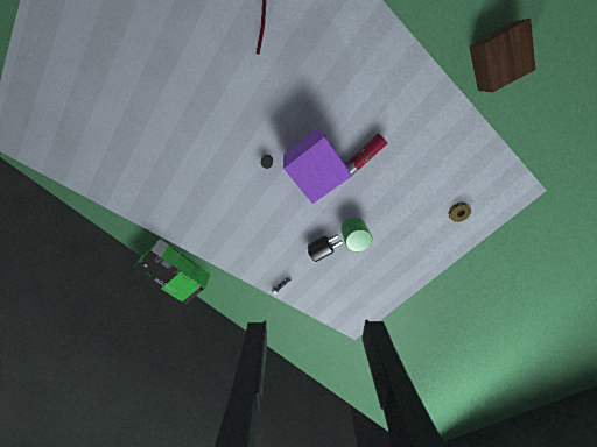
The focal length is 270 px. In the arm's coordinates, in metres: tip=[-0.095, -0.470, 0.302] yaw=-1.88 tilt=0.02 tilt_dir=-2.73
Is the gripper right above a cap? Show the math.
Cap: pixel (266, 161)
Where the gripper would land: (295, 159)
Error right in the picture ≈ -0.036 m
Error up in the picture ≈ -0.015 m
Picture right, in the arm's axes = (cos(yaw), sin(yaw)) = (cos(-1.88), sin(-1.88)) = (-0.304, -0.953)
Picture up, in the arm's axes = (-sin(yaw), cos(yaw)) = (0.953, -0.304)
Move = error right × picture right + error up × picture up = -0.036 × (-0.304, -0.953) + (-0.015) × (0.953, -0.304) = (-0.003, 0.039) m
Goal = tip + move = (-0.095, -0.470) + (-0.003, 0.039) = (-0.098, -0.431) m
Length of the move = √((-0.003)² + 0.039²) = 0.039 m
Lined up (within 0.02 m)? 0.039 ≥ 0.02, so no
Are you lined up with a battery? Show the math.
Battery: pixel (366, 154)
Where the gripper would land: (295, 159)
Error right in the picture ≈ 0.090 m
Error up in the picture ≈ -0.004 m
Picture right, in the arm's axes = (cos(yaw), sin(yaw)) = (cos(-1.88), sin(-1.88)) = (-0.304, -0.953)
Picture up, in the arm's axes = (-sin(yaw), cos(yaw)) = (0.953, -0.304)
Move = error right × picture right + error up × picture up = 0.090 × (-0.304, -0.953) + (-0.004) × (0.953, -0.304) = (-0.031, -0.085) m
Goal = tip + move = (-0.095, -0.470) + (-0.031, -0.085) = (-0.126, -0.555) m
Length of the move = √((-0.031)² + (-0.085)²) = 0.090 m
Lined up (within 0.02 m)? 0.090 ≥ 0.02, so no
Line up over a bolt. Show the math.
Bolt: pixel (280, 285)
Where the gripper would land: (295, 159)
Error right in the picture ≈ -0.022 m
Error up in the picture ≈ -0.228 m
Picture right, in the arm's axes = (cos(yaw), sin(yaw)) = (cos(-1.88), sin(-1.88)) = (-0.304, -0.953)
Picture up, in the arm's axes = (-sin(yaw), cos(yaw)) = (0.953, -0.304)
Move = error right × picture right + error up × picture up = -0.022 × (-0.304, -0.953) + (-0.228) × (0.953, -0.304) = (-0.211, 0.090) m
Goal = tip + move = (-0.095, -0.470) + (-0.211, 0.090) = (-0.306, -0.380) m
Length of the move = √((-0.211)² + 0.090²) = 0.229 m
Lined up before moving (within 0.02 m)? 0.229 ≥ 0.02, so no
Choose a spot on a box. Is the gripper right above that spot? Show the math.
Box: pixel (171, 271)
Where the gripper would land: (295, 159)
Error right in the picture ≈ -0.181 m
Error up in the picture ≈ -0.176 m
Picture right, in the arm's axes = (cos(yaw), sin(yaw)) = (cos(-1.88), sin(-1.88)) = (-0.304, -0.953)
Picture up, in the arm's axes = (-sin(yaw), cos(yaw)) = (0.953, -0.304)
Move = error right × picture right + error up × picture up = -0.181 × (-0.304, -0.953) + (-0.176) × (0.953, -0.304) = (-0.113, 0.226) m
Goal = tip + move = (-0.095, -0.470) + (-0.113, 0.226) = (-0.208, -0.244) m
Length of the move = √((-0.113)² + 0.226²) = 0.253 m
Lined up (within 0.02 m)? 0.253 ≥ 0.02, so no
